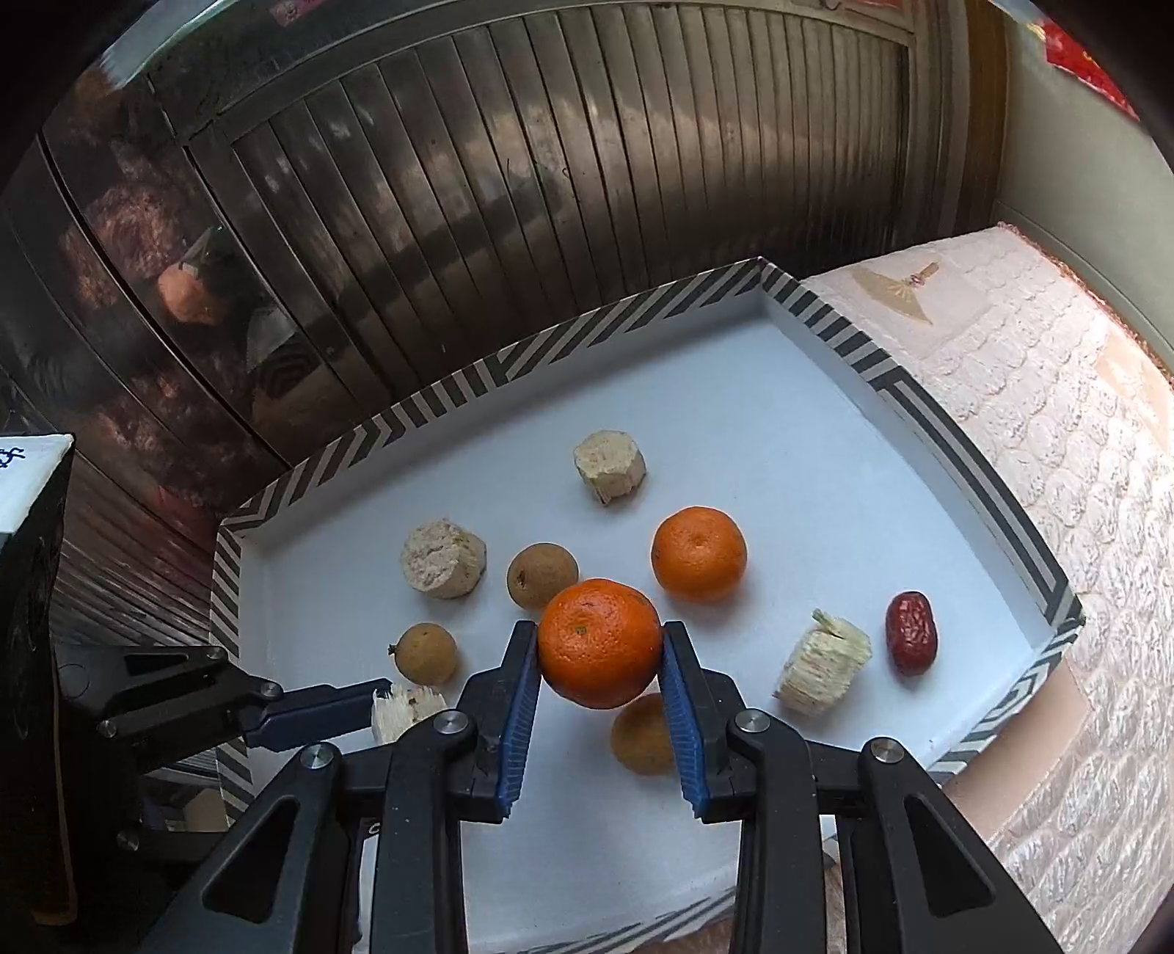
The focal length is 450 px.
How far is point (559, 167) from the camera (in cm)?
22.7
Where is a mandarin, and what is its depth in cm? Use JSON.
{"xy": [597, 642], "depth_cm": 10.5}
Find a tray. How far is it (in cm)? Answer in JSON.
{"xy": [976, 470], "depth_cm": 12.4}
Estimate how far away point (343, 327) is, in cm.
23.6
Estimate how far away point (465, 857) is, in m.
0.13
